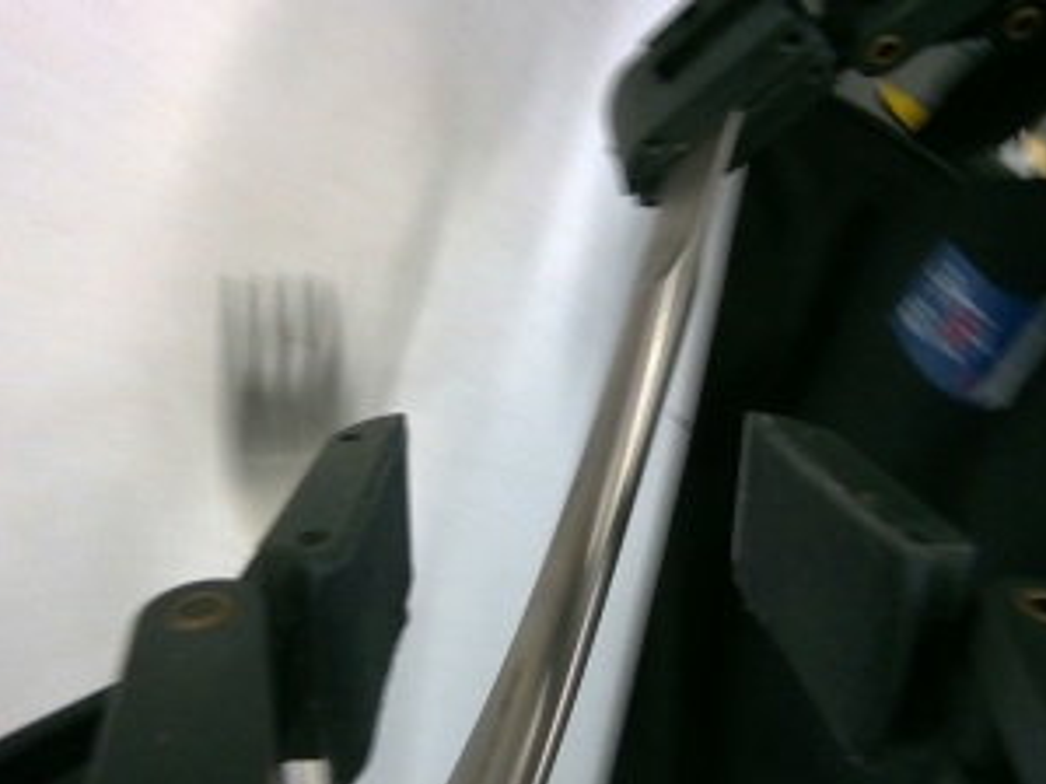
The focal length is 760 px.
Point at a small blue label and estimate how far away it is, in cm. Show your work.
Pixel: (960, 323)
Edges: (912, 290), (1035, 363)
Size in pixels = sqrt((1035 - 912)^2 + (363 - 290)^2) = 143 px
True size: about 4.5 cm
Depth = focal length * true size / size in pixels = 760 * 4.5 / 143 = 23.9 cm
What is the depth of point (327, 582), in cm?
7.0
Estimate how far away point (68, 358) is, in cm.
15.9
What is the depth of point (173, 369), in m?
0.17
